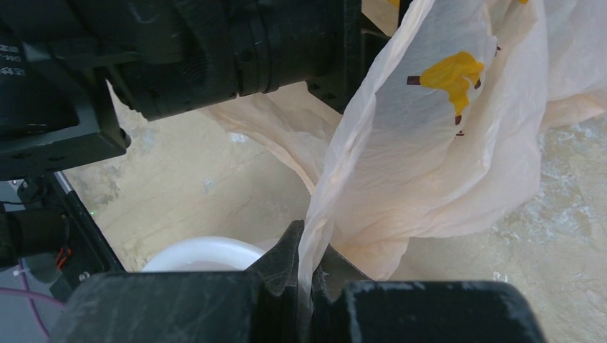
<question>Quick one: depth of the spot at pixel [191, 191]?
(A) 0.38 m (B) 0.13 m (C) 0.23 m</question>
<answer>(A)</answer>
<question>Who's closer to the camera, the spot at pixel [300, 251] or the spot at pixel [489, 261]?
(A) the spot at pixel [489, 261] (B) the spot at pixel [300, 251]</question>
<answer>(B)</answer>
<question>Judging by depth only, is the spot at pixel [323, 271] nearer to the viewer than the spot at pixel [213, 143]?
(A) No (B) Yes</question>
<answer>(B)</answer>
<question>Estimate the distance between the camera and the spot at pixel [444, 58].
(A) 0.23 m (B) 0.33 m (C) 0.16 m</question>
<answer>(C)</answer>
<question>What's the camera's distance to the spot at pixel [441, 240]?
(A) 0.30 m (B) 0.43 m</question>
<answer>(A)</answer>
<question>How far apart, point to point, are the spot at pixel [191, 191] and the spot at pixel [444, 58]?
(A) 0.18 m (B) 1.04 m (C) 0.32 m (D) 0.58 m</question>
<answer>(C)</answer>
